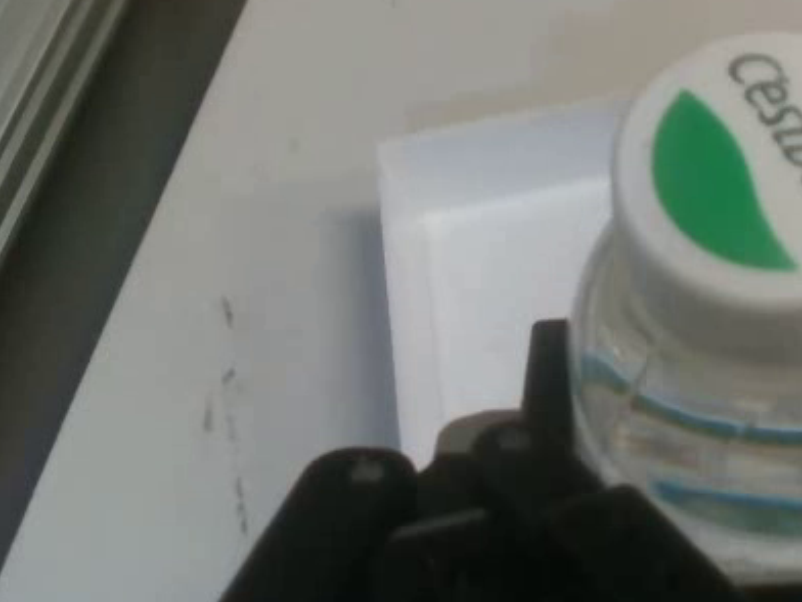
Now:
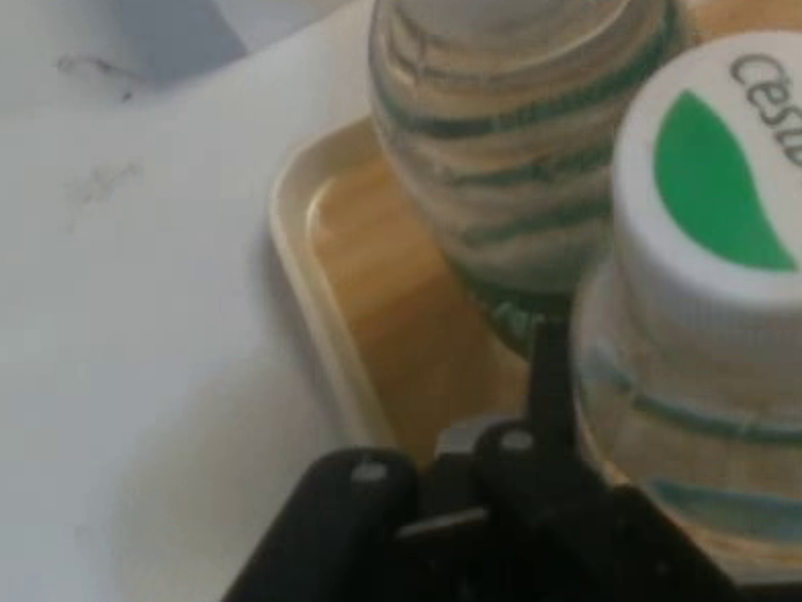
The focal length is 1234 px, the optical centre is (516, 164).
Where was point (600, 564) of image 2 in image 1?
on the gripper
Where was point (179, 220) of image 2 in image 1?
out of view
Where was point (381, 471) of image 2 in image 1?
on the gripper
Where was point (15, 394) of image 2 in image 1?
out of view
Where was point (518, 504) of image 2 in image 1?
on the gripper
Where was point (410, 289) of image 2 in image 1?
out of view
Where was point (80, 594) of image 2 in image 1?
out of view
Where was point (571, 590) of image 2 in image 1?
on the gripper
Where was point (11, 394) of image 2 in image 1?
out of view
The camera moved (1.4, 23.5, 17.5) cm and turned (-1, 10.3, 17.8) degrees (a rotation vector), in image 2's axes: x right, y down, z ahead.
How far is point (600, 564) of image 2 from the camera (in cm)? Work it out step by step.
Match in image 1: it moves with the camera, so can't triangulate
Estimated depth: about 10.4 cm
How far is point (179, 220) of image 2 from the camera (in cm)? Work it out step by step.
Match in image 1: out of view, so can't triangulate
Estimated depth: about 35.7 cm
